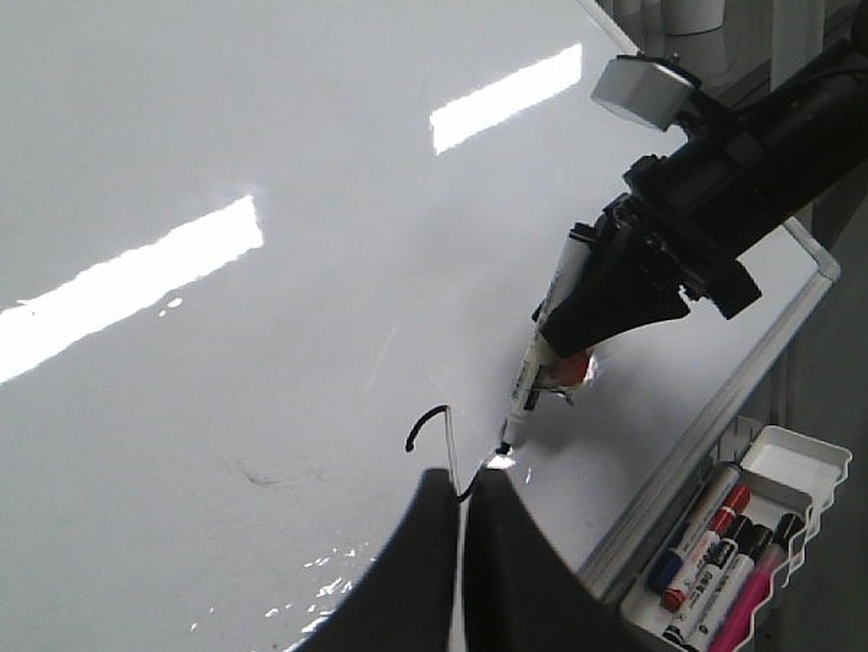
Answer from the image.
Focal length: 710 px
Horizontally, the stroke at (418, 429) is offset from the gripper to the left.
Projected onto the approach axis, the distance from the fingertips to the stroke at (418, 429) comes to 23.9cm.
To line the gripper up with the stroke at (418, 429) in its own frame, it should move 2.0cm left and 11.8cm down.
